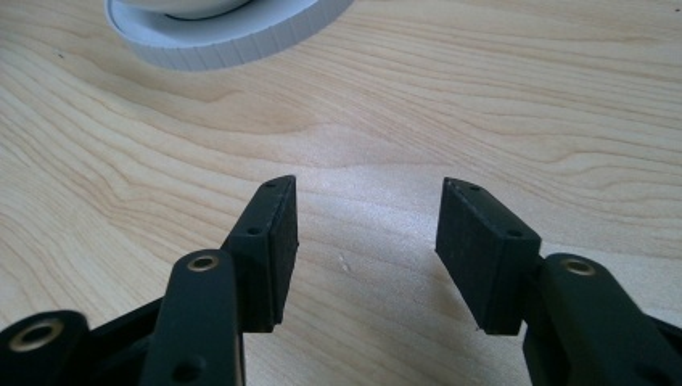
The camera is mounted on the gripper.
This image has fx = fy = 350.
In this picture, how far from the camera is the point at <216, 221>? [centimetres]
14.0 cm
Estimate depth: the point at <97, 50>. [centimetres]
21.9 cm
What depth would a depth sensor at the camera report for the point at <462, 242>? [centimetres]
8.8 cm
What's the camera depth reading for the point at <127, 295>? [centimetres]
13.1 cm
Between the point at <225, 42> and the point at <118, 39>, which is nearer the lens?
The point at <225, 42>
Work out how far the point at <23, 37> is from the camera's viewpoint. [centimetres]
24.3 cm
Judging from the image, how far is the point at <23, 37> from the point at <97, 50>? [centimetres]
7.4 cm
Taking depth into account, what's the distance between the point at <216, 221> and the point at <127, 295>? [centimetres]
4.2 cm
